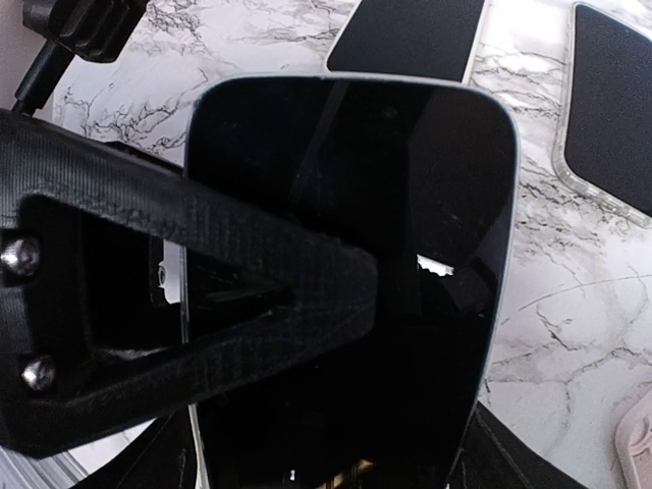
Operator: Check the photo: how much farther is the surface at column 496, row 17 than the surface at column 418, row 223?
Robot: Approx. 10.5 cm.
